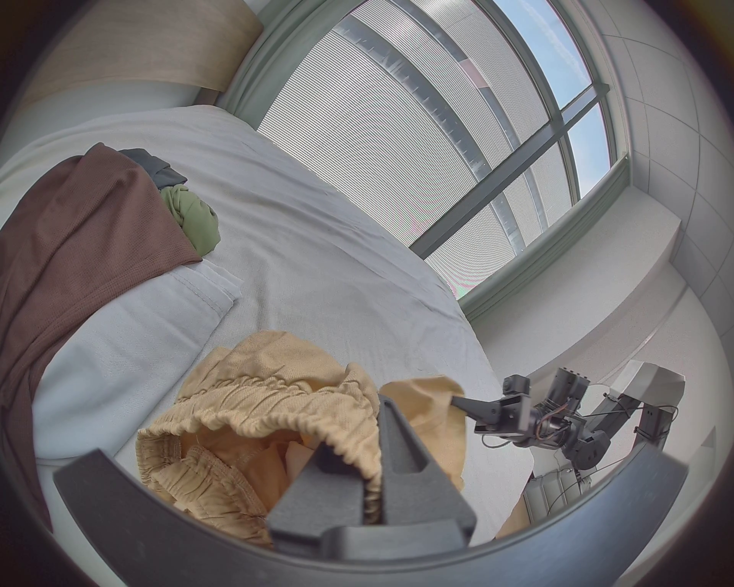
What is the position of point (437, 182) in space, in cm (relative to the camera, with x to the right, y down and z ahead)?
(48.6, -75.8, 120.5)

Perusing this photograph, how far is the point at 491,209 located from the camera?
4.190 feet

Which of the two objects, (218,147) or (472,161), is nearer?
(218,147)

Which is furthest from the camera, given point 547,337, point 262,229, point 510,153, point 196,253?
point 547,337

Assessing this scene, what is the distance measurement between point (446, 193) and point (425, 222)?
0.866ft

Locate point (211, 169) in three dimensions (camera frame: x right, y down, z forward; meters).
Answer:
(-0.353, -0.284, 0.333)

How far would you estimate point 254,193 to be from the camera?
398 millimetres

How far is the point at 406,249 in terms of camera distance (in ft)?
4.076

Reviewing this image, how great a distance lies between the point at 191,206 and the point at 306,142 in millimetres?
1013

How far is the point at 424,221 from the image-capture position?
139.8 centimetres

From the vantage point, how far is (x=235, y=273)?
0.258 metres

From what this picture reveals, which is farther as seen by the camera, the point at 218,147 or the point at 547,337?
the point at 547,337

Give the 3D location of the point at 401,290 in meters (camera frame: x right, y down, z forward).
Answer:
(0.118, -0.011, 0.675)

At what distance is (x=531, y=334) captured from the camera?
1.516 m

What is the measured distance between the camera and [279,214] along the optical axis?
426 millimetres

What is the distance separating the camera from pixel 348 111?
32.82 inches

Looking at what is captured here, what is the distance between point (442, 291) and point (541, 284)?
1.291m

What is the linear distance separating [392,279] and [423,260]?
0.878 m

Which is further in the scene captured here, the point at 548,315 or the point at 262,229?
the point at 548,315

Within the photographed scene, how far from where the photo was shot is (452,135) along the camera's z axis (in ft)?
3.230

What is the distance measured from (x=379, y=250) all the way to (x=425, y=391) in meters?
0.660

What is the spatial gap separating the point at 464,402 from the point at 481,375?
2.312 feet

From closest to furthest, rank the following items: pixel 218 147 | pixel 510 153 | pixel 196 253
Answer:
pixel 196 253 → pixel 218 147 → pixel 510 153
